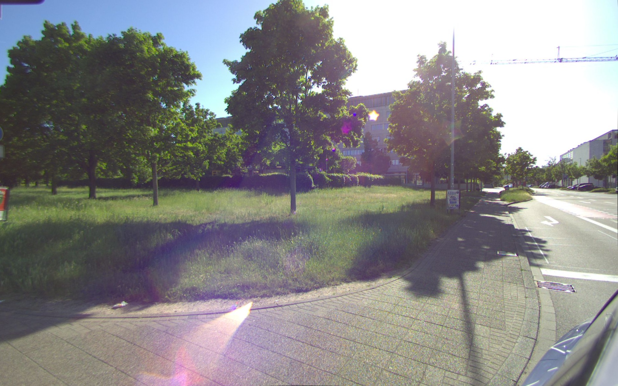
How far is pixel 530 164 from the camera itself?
182ft

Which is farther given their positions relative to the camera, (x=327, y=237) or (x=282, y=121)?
(x=282, y=121)

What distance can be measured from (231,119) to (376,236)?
8.40m

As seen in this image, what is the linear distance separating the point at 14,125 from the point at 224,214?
18.9 meters

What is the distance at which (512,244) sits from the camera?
25.6 ft

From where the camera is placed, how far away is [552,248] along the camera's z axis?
795 centimetres

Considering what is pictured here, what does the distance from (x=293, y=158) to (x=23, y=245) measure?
10389 millimetres

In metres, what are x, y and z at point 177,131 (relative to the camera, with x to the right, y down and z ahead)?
(-6.93, -3.04, 17.37)

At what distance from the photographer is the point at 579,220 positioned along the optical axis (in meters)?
13.6

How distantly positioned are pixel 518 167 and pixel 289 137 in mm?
57313

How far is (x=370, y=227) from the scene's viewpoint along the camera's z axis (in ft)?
27.0

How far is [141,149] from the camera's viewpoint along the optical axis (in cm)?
1693

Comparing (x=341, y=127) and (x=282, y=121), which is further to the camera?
(x=282, y=121)

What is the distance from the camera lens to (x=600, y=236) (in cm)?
951

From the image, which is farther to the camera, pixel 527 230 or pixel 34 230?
pixel 527 230

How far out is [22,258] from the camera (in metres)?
5.53

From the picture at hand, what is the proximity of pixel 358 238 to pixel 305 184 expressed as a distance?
1171 inches

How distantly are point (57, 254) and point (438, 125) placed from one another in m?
16.6

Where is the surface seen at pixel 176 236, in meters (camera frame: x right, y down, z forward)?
(-2.90, 1.03, 7.24)

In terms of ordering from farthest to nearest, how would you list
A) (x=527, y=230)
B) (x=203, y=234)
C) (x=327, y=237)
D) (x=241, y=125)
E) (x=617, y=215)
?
(x=617, y=215) → (x=241, y=125) → (x=527, y=230) → (x=203, y=234) → (x=327, y=237)

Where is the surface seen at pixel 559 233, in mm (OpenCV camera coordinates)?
(8328, 1387, 10438)

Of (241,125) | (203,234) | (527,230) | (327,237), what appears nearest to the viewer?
(327,237)

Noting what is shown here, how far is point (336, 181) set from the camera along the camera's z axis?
41835 mm
